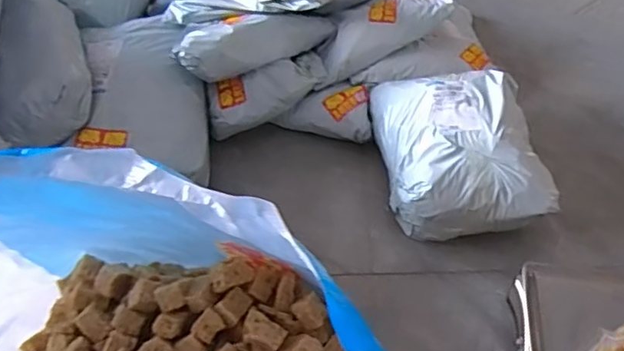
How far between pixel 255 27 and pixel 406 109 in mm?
309

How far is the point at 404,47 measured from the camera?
112.4 cm

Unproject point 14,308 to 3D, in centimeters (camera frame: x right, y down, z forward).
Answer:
(-24.4, 10.9, 47.6)

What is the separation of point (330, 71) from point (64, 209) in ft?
2.579

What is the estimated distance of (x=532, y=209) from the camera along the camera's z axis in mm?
899

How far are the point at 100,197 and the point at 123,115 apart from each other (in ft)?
2.201

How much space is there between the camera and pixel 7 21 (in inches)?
36.56

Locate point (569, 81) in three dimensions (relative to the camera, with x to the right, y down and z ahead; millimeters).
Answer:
(563, -206, 1239)

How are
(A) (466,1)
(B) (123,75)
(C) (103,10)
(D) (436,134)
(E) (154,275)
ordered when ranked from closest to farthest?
(E) (154,275)
(D) (436,134)
(B) (123,75)
(C) (103,10)
(A) (466,1)

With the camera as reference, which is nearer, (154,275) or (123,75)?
(154,275)

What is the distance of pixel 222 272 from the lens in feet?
1.402

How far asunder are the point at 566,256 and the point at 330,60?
21.94 inches

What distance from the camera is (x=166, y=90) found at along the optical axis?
1035 mm

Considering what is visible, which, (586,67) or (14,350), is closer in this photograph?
(14,350)

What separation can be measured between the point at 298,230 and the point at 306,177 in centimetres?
12.0

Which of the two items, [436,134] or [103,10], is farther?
[103,10]

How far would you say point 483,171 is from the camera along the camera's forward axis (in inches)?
35.03

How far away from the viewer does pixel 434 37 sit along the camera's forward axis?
1.182 meters

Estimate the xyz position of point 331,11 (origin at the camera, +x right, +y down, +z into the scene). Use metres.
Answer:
(0.041, -0.333, 1.162)

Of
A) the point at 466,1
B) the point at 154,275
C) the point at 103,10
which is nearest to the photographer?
the point at 154,275

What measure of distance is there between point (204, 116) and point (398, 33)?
39.9 cm

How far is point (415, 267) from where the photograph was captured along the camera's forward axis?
95.3 centimetres

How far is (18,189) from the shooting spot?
1.157 feet
